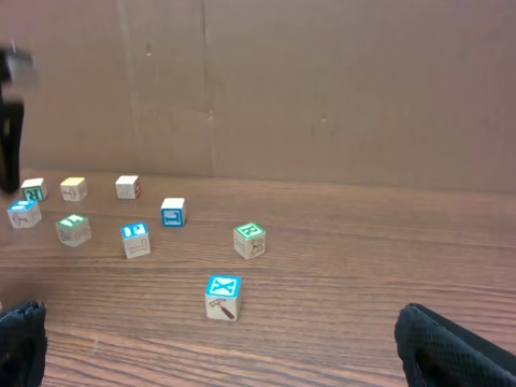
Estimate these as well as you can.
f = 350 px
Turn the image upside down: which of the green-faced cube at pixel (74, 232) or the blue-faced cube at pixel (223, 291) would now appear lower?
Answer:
the green-faced cube
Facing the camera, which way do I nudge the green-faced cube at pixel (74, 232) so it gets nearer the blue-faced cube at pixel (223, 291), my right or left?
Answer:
left
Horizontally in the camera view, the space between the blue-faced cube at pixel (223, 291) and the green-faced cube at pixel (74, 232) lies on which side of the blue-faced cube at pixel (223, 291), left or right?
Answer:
left
